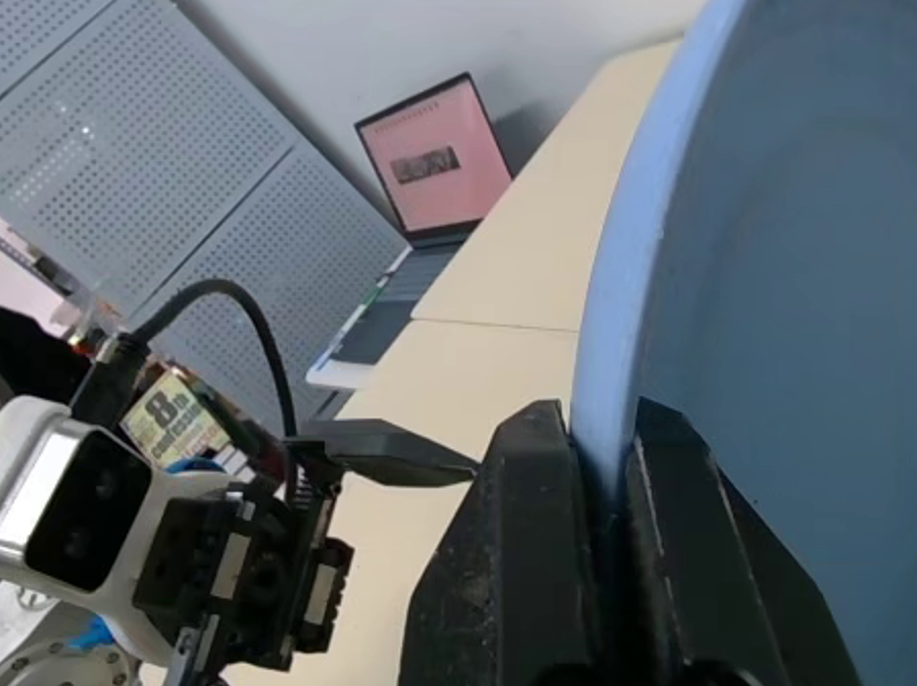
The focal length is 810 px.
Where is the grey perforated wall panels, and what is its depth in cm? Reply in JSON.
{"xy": [60, 94], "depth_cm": 111.8}
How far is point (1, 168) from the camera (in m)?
1.084
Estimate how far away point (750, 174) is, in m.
0.127
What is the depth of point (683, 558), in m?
0.067
